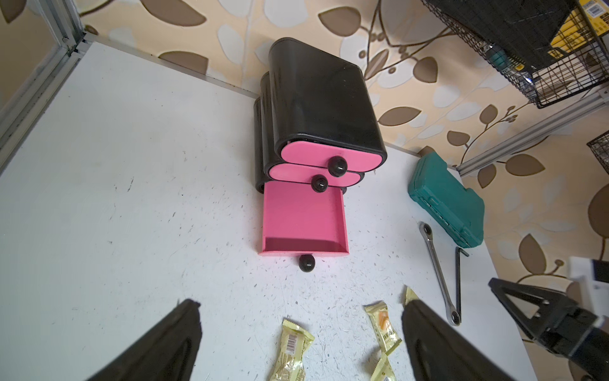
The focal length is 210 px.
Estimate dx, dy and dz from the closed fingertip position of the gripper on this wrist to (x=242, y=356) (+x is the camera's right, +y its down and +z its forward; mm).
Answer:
(-90, 177, 213)

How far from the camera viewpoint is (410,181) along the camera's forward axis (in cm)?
65.3

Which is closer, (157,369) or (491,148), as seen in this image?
(157,369)

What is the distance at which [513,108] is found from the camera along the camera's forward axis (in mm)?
607

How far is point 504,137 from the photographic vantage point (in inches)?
27.85

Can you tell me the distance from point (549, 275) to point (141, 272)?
98.7cm

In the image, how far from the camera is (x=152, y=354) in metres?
0.067

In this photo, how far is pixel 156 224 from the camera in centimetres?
32.9

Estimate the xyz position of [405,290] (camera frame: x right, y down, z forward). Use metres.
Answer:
(0.228, 0.214, 0.479)

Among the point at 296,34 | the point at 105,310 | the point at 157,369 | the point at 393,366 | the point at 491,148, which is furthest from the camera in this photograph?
the point at 491,148

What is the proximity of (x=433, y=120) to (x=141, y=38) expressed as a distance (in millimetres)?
758

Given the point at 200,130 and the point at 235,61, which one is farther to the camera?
the point at 235,61

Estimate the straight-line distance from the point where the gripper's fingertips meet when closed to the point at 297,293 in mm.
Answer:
307

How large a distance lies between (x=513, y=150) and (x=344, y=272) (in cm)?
73.8

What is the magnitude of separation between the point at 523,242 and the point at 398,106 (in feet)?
1.863

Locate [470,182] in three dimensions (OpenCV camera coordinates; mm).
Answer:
(646, -26, 824)

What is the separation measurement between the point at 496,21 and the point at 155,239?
1.786 feet

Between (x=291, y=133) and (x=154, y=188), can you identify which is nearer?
(x=291, y=133)

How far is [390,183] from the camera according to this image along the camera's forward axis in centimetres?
60.7

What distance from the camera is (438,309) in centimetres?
49.6

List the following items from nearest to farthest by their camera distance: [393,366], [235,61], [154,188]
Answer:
[154,188]
[393,366]
[235,61]

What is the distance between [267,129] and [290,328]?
30.9 centimetres

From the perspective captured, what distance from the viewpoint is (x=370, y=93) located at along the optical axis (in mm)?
557

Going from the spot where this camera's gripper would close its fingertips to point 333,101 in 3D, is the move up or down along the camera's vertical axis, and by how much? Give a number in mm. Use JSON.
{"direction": "up", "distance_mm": 183}

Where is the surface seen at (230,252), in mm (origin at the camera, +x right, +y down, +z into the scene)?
(-123, 100, 358)

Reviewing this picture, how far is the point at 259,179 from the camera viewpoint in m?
0.402

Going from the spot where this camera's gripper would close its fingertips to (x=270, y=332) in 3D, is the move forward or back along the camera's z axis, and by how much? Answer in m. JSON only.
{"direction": "forward", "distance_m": 0.241}
